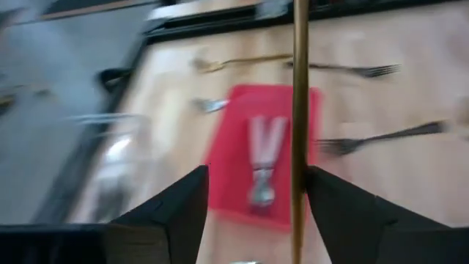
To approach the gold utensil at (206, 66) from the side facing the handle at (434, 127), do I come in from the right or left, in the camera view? Right
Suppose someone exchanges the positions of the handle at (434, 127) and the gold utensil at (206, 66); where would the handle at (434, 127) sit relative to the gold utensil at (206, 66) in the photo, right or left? Left
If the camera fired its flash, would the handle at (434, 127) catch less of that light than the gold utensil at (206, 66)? No
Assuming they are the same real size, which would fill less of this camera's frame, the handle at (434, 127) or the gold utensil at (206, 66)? The gold utensil
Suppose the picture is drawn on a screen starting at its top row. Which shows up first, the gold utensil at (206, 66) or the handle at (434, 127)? The gold utensil
